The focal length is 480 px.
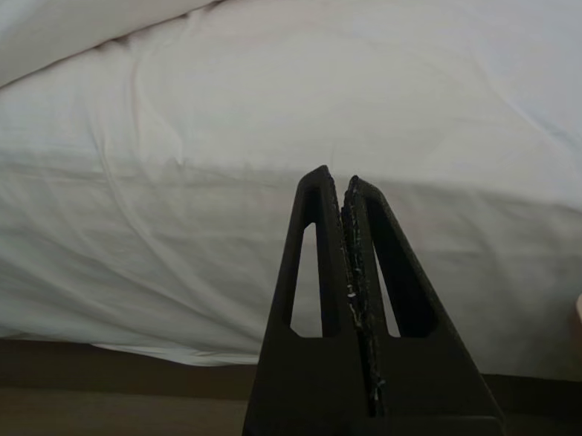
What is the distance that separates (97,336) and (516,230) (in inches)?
15.41

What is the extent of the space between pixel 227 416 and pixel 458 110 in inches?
22.83

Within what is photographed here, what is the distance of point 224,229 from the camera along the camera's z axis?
368 millimetres

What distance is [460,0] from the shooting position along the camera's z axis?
47.8cm

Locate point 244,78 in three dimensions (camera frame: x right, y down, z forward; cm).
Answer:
(-3.8, -11.6, 39.6)

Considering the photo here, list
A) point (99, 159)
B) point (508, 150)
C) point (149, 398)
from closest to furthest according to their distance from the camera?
point (508, 150) → point (99, 159) → point (149, 398)

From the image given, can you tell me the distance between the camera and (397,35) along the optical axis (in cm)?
43.1

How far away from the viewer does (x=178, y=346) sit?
47.0 centimetres

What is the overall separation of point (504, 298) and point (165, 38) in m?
0.37

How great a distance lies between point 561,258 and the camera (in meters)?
0.35

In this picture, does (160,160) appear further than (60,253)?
No

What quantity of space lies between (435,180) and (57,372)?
2.359ft

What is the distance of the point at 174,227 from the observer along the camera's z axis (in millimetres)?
373

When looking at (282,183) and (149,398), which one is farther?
(149,398)

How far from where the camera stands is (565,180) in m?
0.33

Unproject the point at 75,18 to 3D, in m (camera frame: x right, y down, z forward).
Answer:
(-0.178, -0.164, 0.397)

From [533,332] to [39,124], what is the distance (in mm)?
436

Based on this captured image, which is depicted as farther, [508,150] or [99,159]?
[99,159]

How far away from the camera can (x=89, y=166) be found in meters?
0.37

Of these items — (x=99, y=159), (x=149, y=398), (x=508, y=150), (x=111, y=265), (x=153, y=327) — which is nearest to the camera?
(x=508, y=150)

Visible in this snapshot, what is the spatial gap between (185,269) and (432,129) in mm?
223

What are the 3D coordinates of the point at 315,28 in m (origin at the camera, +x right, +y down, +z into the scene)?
(0.023, -0.179, 0.448)

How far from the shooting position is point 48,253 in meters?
0.41
